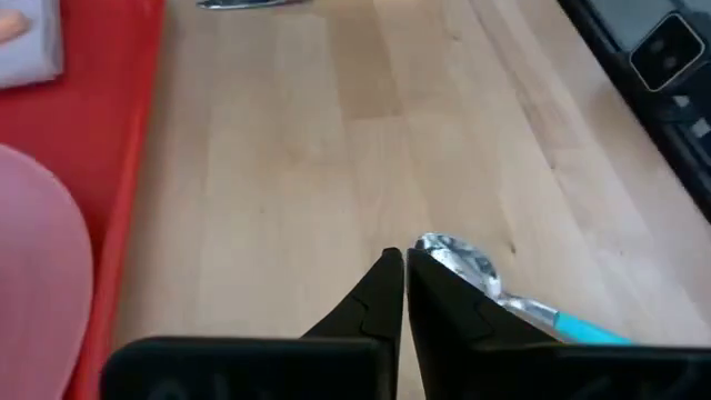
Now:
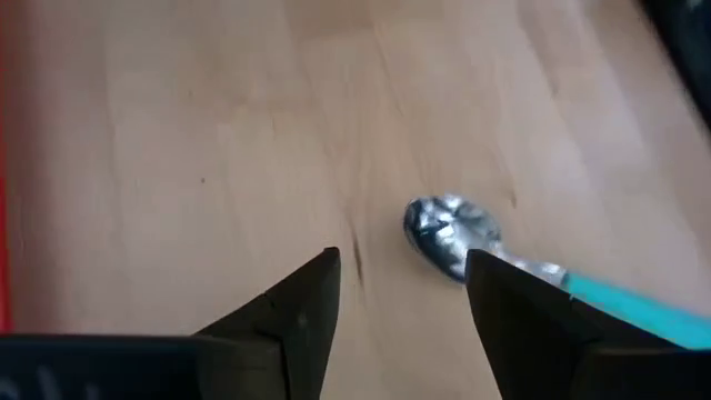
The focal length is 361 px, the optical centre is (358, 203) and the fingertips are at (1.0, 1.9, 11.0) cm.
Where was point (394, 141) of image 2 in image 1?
[412, 194]
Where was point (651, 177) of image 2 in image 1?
[646, 243]
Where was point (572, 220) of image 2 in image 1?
[567, 270]
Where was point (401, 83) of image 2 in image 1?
[422, 153]
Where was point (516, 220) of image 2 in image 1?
[514, 265]
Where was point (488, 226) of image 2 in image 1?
[476, 258]
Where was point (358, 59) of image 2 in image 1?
[390, 134]
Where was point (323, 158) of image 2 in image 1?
[355, 202]
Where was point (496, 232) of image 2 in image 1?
[490, 269]
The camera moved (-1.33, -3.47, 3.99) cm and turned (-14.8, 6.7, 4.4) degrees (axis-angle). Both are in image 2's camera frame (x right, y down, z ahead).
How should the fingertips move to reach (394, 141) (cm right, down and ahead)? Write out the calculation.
In image 1: (412, 194)
Lens distortion: small
With the camera's turn undone = (412, 194) rotated by (14.8, -6.7, -4.4) degrees = (366, 96)
Disparity in y = 96 − 141 = -45 px
Pixels from centre = 96 − 203 = -107 px
Depth = (focal length × move down − pixels from centre × move ahead) ÷ disparity = (361 × (-3.47) − (-107) × 3.99) ÷ (-45) = (-1252.67 − (-426.93)) ÷ (-45) = -825.74 ÷ (-45) = 18.3 cm
Right of the camera = (x − centre x) × depth ÷ focal length = (394 − 358) × 18.3 ÷ 361 = 1.8 cm
Down from the camera = (y − centre y) × depth ÷ focal length = (141 − 203) × 18.3 ÷ 361 = -3.1 cm
Offset = (right, down, depth) − fingertips = (1.8, -3.1, 18.3) − (1.0, 1.9, 11.0) = (0.8, -5.0, 7.3) cm
Between the fingers? no
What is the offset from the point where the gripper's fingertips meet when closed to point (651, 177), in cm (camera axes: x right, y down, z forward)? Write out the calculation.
In image 1: (646, 243)
Lens distortion: small
With the camera's turn undone = (646, 243) rotated by (14.8, -6.7, -4.4) degrees = (584, 130)
Disparity in x = 584 − 651 = -67 px
Pixels from centre = 584 − 358 = 226 px
Depth = (focal length × move right − pixels from centre × move ahead) ÷ disparity = (361 × (-1.33) − 226 × 3.99) ÷ (-67) = (-480.13 − 901.74) ÷ (-67) = -1381.87 ÷ (-67) = 20.6 cm
Right of the camera ≈ 17.0 cm
Down from the camera ≈ -1.5 cm
Offset = (right, down, depth) − fingertips = (17.0, -1.5, 20.6) − (1.0, 1.9, 11.0) = (16.0, -3.4, 9.6) cm
Between the fingers? no
